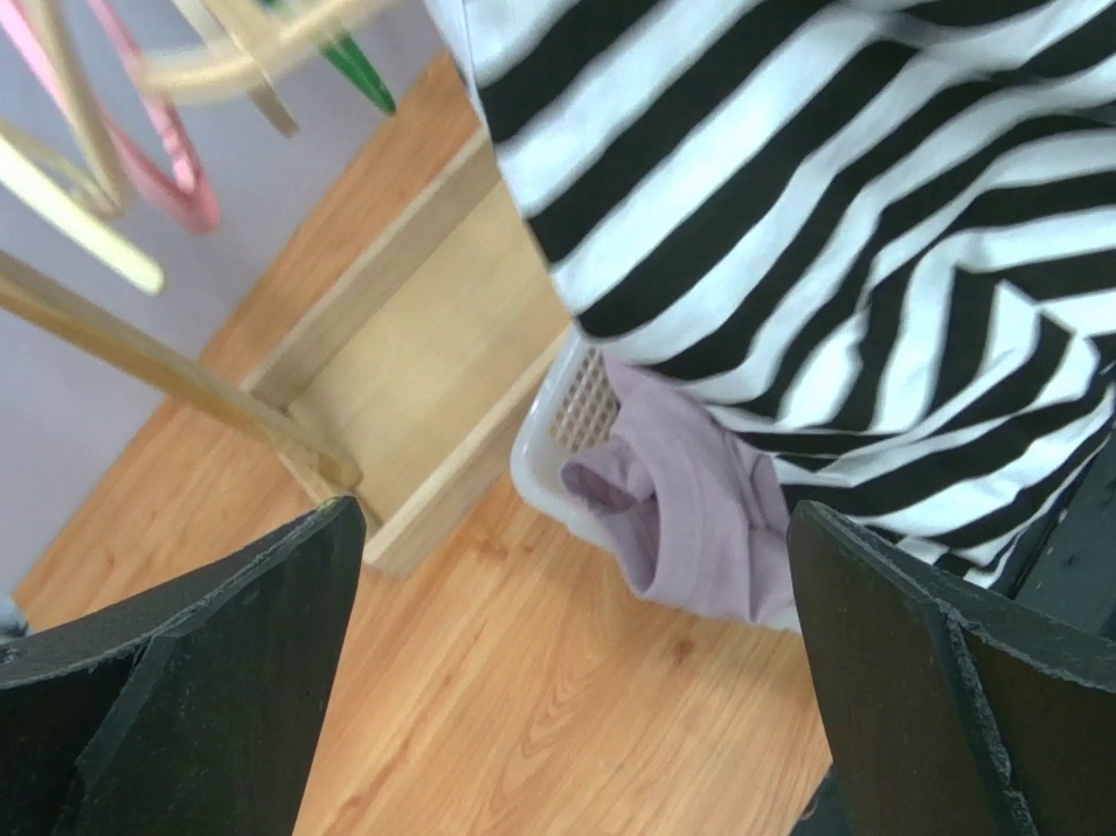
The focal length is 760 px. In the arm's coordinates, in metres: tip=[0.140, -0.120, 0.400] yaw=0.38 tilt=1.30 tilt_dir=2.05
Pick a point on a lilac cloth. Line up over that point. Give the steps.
Lilac cloth: pixel (699, 503)
Where the gripper would land: (783, 679)
Offset right in the picture ≈ -0.020 m
Offset up in the picture ≈ 0.077 m
Picture right, in the arm's axes = (cos(yaw), sin(yaw)) = (cos(0.38), sin(0.38)) = (0.929, 0.371)
Picture up, in the arm's axes = (-sin(yaw), cos(yaw)) = (-0.371, 0.929)
Move = offset right × picture right + offset up × picture up = -0.020 × (0.929, 0.371) + 0.077 × (-0.371, 0.929) = (-0.047, 0.064) m
Goal = tip + move = (0.140, -0.120) + (-0.047, 0.064) = (0.093, -0.056) m
Distance to move = √((-0.047)² + 0.064²) = 0.079 m
Lined up already (within 0.02 m)? 0.079 ≥ 0.02, so no
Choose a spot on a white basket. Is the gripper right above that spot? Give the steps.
White basket: pixel (567, 417)
Where the gripper would land: (783, 679)
Offset right in the picture ≈ -0.120 m
Offset up in the picture ≈ 0.168 m
Picture right, in the arm's axes = (cos(yaw), sin(yaw)) = (cos(0.38), sin(0.38)) = (0.929, 0.371)
Picture up, in the arm's axes = (-sin(yaw), cos(yaw)) = (-0.371, 0.929)
Move = offset right × picture right + offset up × picture up = -0.120 × (0.929, 0.371) + 0.168 × (-0.371, 0.929) = (-0.174, 0.112) m
Goal = tip + move = (0.140, -0.120) + (-0.174, 0.112) = (-0.034, -0.008) m
Distance to move = √((-0.174)² + 0.112²) = 0.207 m
Lined up (within 0.02 m)? 0.207 ≥ 0.02, so no
